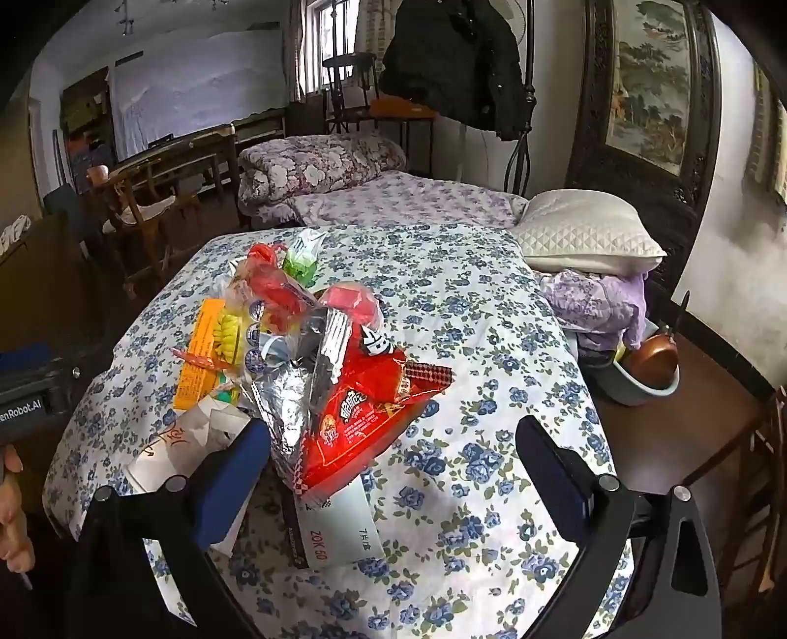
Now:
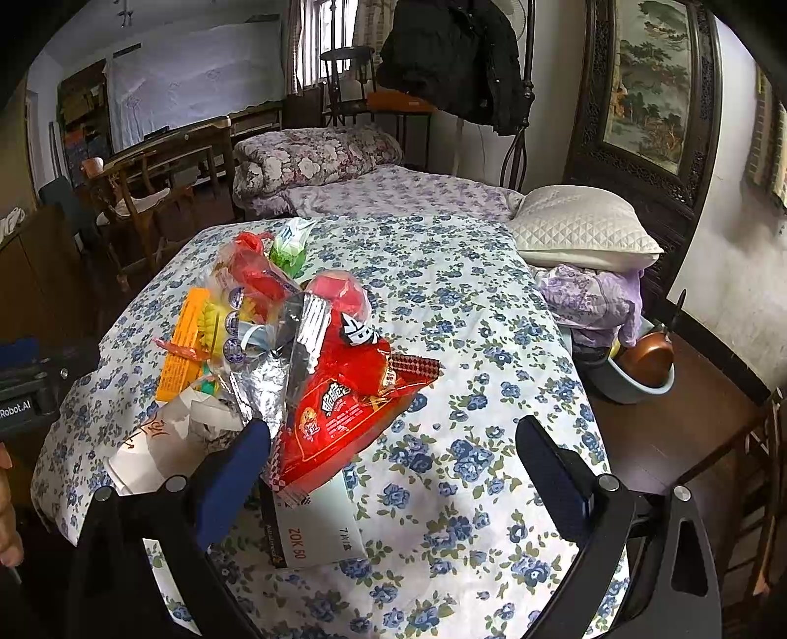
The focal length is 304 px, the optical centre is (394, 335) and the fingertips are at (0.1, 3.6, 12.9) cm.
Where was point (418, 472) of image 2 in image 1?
[432, 474]
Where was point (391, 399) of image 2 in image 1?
[404, 406]
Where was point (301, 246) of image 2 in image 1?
[314, 256]
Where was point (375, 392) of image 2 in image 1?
[391, 399]
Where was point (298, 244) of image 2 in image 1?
[310, 255]
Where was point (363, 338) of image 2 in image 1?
[381, 348]
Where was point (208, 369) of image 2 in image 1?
[225, 378]
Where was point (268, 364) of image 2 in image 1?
[288, 374]
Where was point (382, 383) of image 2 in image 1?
[398, 391]
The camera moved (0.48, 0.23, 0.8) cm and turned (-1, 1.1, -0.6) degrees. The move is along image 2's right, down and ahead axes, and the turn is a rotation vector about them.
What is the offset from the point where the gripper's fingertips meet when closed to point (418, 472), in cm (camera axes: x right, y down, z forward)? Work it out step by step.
Match in image 1: (432, 474)
Lens distortion: small
With the camera's turn undone = (432, 474) rotated by (1, -1.1, 0.6) degrees = (424, 468)
Parallax in x = 424 - 418 = 6 px, too small to triangulate
Depth: about 15.7 cm
Right of the camera: about 1.3 cm
Down from the camera: about 7.6 cm
Offset = (right, down, depth) - fingertips = (1.3, 7.6, 15.7) - (0.1, 3.6, 12.9) = (1.2, 4.0, 2.8) cm
Would closing now pinch that exact spot? no
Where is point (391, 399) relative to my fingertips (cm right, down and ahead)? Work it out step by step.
Match in image 1: (404, 406)
Lens distortion: small
With the camera's turn undone = (404, 406) rotated by (1, -1.1, 0.6) degrees = (397, 400)
Parallax in x = 397 - 391 = 6 px, too small to triangulate
Depth: about 13.9 cm
Right of the camera = (x - centre x) * depth / focal length = (391 - 394) * 13.9 / 304 = -0.1 cm
Down from the camera = (y - centre y) * depth / focal length = (399 - 335) * 13.9 / 304 = 2.9 cm
Offset = (right, down, depth) - fingertips = (-0.1, 2.9, 13.9) - (0.1, 3.6, 12.9) = (-0.2, -0.7, 1.0) cm
Would closing now pinch that exact spot? maybe
